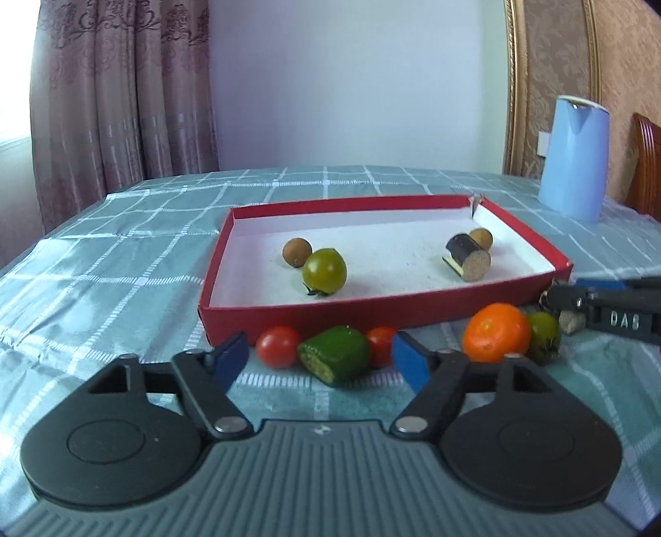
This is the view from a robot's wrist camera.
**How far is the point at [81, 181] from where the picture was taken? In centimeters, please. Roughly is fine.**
about 71 cm

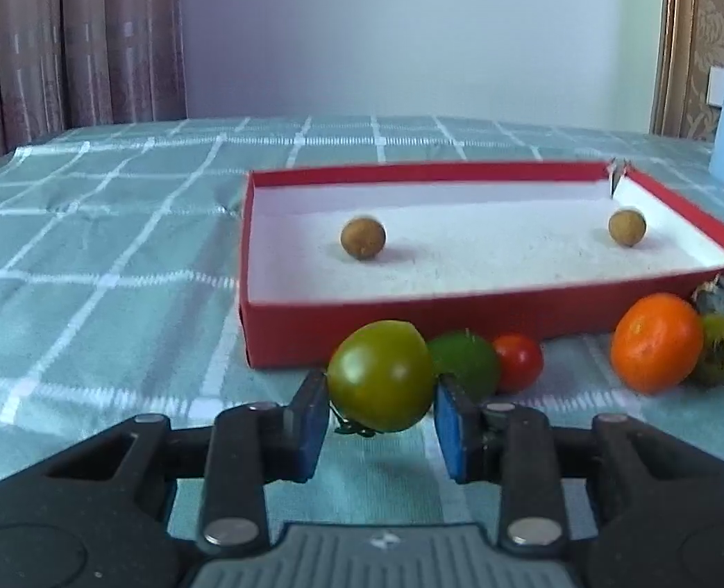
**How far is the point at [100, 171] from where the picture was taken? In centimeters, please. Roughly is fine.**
about 48 cm

